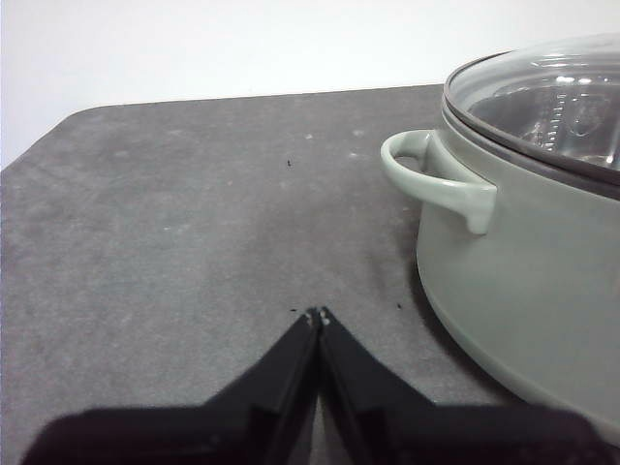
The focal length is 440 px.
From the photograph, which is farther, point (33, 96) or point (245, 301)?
point (33, 96)

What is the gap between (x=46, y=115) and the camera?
728 millimetres

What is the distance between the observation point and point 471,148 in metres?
0.203

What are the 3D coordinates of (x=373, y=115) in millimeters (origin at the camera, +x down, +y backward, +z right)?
(-170, -634, 81)

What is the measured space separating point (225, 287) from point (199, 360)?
0.069 meters

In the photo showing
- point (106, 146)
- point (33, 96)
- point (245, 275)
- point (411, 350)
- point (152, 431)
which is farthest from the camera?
point (33, 96)

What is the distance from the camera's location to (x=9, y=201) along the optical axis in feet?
1.493

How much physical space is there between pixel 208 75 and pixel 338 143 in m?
0.300

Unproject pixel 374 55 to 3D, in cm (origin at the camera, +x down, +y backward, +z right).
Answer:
(-29.3, -72.7, 9.4)

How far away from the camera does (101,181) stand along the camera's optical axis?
1.598 feet

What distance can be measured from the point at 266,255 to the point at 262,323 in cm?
7.7

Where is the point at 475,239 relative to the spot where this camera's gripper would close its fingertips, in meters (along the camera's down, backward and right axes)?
(-0.024, -0.074, 0.074)

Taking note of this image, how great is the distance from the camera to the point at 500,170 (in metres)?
0.186

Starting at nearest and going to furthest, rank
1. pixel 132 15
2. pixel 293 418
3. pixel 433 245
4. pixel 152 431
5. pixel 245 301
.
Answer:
pixel 152 431 < pixel 293 418 < pixel 433 245 < pixel 245 301 < pixel 132 15

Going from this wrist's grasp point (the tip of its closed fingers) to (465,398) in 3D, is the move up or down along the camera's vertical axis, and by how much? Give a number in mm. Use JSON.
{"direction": "down", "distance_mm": 64}

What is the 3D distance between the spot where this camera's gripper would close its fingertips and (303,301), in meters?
0.183

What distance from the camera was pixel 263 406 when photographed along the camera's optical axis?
0.256 feet

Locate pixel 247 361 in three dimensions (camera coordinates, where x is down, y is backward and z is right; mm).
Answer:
(79, -270, -43)

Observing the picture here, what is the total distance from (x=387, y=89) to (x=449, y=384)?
0.588m

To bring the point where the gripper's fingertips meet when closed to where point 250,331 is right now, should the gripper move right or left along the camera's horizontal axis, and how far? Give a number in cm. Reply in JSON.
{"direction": "left", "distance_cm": 4.4}

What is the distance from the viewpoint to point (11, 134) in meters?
0.737

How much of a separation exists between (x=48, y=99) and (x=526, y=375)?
0.788 meters

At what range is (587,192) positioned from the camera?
15.8 cm

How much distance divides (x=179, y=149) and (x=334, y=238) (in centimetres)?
28.4

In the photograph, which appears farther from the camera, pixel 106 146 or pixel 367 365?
pixel 106 146

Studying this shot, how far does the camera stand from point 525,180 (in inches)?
6.93

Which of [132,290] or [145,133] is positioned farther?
[145,133]
